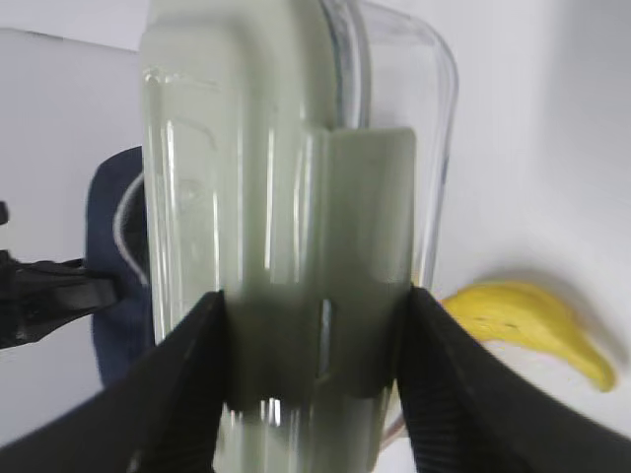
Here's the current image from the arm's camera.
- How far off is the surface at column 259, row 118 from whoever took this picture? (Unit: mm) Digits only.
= 88
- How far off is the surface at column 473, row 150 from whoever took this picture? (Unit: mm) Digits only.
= 347
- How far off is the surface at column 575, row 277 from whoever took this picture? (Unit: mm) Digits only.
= 281
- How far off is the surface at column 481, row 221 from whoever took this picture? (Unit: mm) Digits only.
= 340
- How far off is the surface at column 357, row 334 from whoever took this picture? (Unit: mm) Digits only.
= 92
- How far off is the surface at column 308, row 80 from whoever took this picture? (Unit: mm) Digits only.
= 80
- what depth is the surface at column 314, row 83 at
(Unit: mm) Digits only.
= 80
